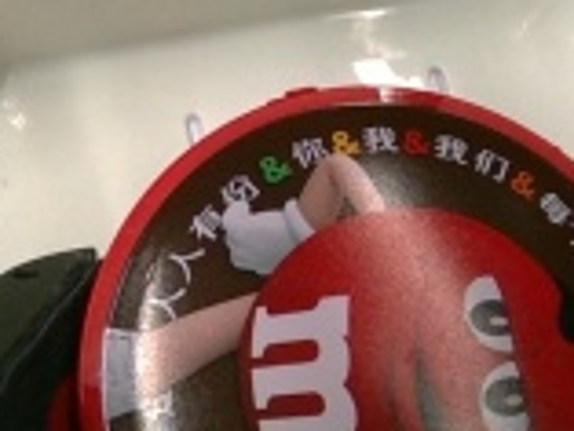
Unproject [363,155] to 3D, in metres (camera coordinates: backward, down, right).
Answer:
(-0.084, -0.006, 0.008)

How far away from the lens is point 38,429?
7.5 cm

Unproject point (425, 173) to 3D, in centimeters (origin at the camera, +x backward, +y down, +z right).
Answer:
(-8.4, -0.4, 1.5)

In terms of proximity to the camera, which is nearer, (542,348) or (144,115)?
(542,348)

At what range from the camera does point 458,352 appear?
0.081 m

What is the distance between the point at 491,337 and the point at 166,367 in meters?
0.033

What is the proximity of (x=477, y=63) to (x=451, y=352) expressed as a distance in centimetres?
14.5

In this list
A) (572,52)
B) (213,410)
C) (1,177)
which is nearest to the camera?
(213,410)

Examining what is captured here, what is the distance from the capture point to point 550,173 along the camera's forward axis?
0.276 ft

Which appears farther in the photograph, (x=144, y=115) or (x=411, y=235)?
(x=144, y=115)

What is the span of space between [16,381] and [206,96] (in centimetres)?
13.4

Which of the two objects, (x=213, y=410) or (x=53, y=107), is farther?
(x=53, y=107)

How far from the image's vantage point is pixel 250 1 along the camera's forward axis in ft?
0.626

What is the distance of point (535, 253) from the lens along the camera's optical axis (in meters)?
0.083

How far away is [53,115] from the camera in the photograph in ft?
0.623

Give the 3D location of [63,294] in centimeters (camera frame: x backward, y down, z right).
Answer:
(-8.3, 0.8, -2.3)

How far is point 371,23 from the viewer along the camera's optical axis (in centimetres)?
20.8

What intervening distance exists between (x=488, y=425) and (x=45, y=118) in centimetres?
14.2

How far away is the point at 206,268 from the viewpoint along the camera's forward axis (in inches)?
3.18

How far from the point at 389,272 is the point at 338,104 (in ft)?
0.060

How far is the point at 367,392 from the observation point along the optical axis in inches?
3.12

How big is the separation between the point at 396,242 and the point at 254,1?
0.404 ft

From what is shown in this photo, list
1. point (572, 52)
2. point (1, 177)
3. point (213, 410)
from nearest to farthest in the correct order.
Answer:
point (213, 410) < point (1, 177) < point (572, 52)
